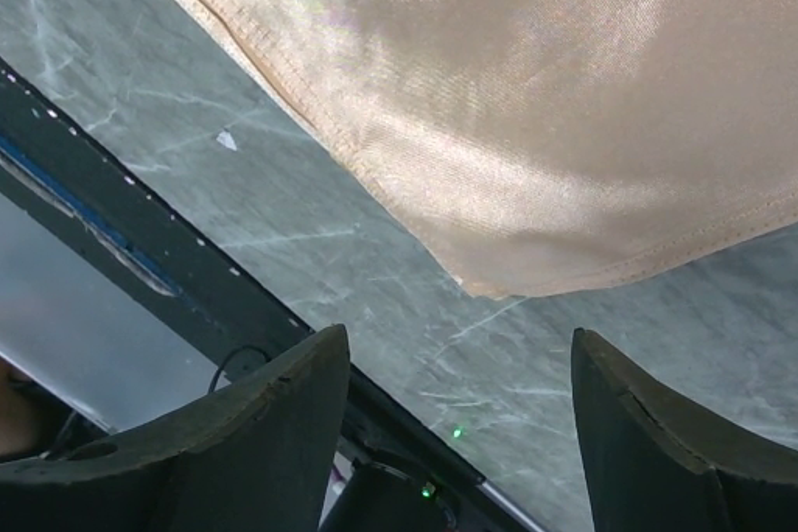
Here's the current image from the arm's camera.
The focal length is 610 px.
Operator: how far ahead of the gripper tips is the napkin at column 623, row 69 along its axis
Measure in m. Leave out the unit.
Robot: 0.047
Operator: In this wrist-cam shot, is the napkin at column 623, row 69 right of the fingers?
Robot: Yep.
